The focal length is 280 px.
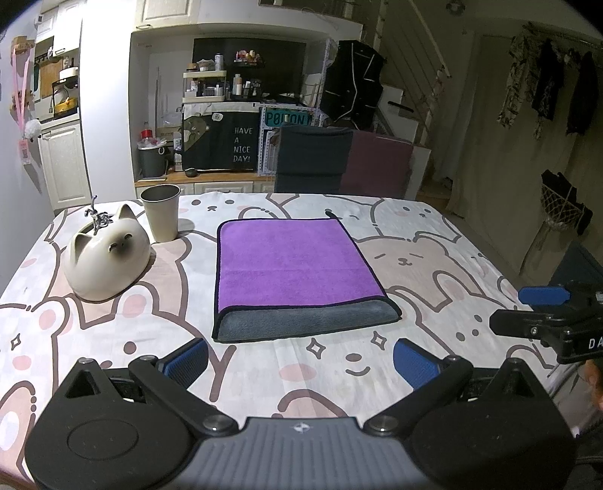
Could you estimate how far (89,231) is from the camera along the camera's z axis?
14.54 inches

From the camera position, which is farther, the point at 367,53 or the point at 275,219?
the point at 367,53

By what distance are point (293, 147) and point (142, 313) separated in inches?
44.11

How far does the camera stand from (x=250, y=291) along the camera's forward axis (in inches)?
18.20

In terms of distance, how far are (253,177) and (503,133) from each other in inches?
99.36

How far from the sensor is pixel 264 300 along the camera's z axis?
0.45m

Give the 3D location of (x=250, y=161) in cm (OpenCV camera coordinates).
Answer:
(-41.6, -93.2, 215.3)

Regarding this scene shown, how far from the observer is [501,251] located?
2331 millimetres

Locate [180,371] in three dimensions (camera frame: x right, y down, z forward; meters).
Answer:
(-0.052, 0.041, 0.109)

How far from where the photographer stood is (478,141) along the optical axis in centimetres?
237.9

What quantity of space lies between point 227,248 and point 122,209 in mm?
223

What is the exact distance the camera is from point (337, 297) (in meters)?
0.48

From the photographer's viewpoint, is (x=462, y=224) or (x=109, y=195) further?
(x=462, y=224)

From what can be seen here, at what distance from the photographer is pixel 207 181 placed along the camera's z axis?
207.4cm

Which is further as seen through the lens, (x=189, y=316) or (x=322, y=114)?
(x=322, y=114)

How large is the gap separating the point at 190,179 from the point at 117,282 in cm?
191.2

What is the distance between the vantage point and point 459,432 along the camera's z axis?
5.0 centimetres
